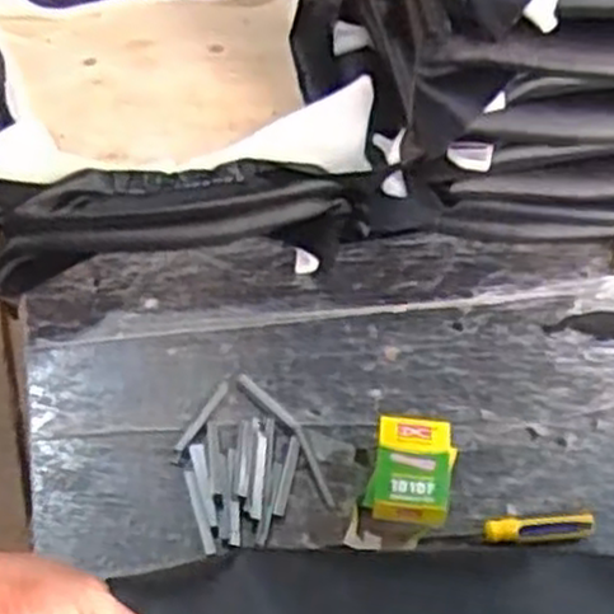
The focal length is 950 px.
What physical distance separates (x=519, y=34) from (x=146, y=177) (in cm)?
44.8

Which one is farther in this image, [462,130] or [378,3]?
[378,3]

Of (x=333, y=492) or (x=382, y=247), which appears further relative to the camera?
(x=382, y=247)

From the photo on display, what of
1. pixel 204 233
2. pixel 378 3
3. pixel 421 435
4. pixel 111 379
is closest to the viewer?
pixel 421 435

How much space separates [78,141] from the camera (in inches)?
48.58

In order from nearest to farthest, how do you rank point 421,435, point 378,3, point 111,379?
point 421,435 → point 111,379 → point 378,3

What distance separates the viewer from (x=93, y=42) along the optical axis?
1.31 m

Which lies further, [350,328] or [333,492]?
[350,328]

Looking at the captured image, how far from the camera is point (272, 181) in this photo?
1.19 m

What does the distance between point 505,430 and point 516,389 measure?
2.53 inches

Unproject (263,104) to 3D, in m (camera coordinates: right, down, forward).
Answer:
(-0.059, -0.257, 1.272)

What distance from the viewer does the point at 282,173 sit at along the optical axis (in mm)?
1186

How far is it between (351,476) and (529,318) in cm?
34.3

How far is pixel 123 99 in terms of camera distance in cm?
125.0

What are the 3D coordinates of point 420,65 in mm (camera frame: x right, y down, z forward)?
(118, -252, 1067)

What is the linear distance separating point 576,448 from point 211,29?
74.6 centimetres

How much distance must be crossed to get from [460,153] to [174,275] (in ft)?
1.27

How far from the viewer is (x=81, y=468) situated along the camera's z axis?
1017 mm

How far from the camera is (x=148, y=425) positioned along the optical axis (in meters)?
1.07

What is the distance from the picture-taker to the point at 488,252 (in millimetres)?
1301

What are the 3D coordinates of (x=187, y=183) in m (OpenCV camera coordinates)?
(-0.147, -0.146, 1.168)

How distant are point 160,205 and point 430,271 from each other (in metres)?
0.36

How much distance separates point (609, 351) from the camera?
1.21 meters
